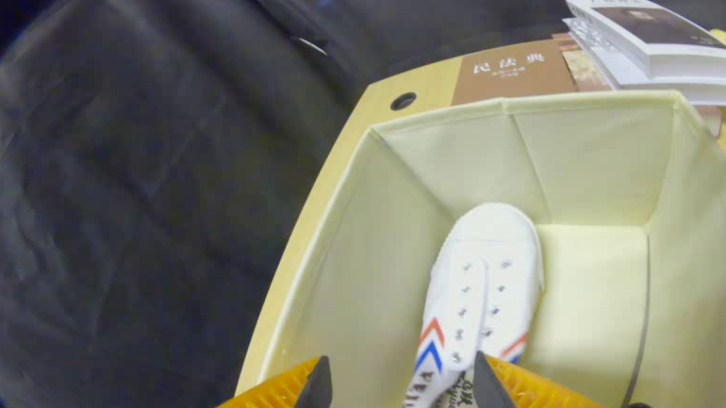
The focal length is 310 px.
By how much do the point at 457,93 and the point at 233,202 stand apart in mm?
514

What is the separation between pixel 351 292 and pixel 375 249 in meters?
0.038

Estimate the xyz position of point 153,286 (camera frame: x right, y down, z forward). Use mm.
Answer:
(-432, 168, 500)

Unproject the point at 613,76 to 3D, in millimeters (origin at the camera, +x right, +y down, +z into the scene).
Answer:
(249, -169, 218)

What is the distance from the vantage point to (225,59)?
0.621 m

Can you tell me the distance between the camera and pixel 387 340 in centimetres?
20.5

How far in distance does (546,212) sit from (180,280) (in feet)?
2.112

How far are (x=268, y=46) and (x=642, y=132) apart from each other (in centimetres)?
79.1

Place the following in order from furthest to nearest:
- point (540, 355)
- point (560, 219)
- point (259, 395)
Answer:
point (560, 219)
point (540, 355)
point (259, 395)

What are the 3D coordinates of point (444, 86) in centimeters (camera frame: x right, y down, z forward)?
(13.8, -24.9, 51.1)

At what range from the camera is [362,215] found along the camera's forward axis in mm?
200

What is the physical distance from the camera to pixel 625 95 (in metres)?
0.101

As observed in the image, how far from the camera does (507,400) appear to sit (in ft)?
0.261

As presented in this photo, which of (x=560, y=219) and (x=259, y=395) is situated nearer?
(x=259, y=395)

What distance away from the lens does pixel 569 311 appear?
7.31 inches

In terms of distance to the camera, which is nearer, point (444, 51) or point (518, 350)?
point (518, 350)

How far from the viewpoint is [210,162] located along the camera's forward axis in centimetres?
62.0

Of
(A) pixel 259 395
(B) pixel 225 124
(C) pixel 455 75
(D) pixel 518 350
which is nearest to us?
(A) pixel 259 395

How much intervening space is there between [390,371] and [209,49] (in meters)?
0.809

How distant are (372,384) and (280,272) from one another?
396mm

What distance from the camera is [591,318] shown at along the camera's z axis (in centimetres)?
17.0

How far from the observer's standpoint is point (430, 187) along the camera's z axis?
24.9cm

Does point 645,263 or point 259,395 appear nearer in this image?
point 259,395
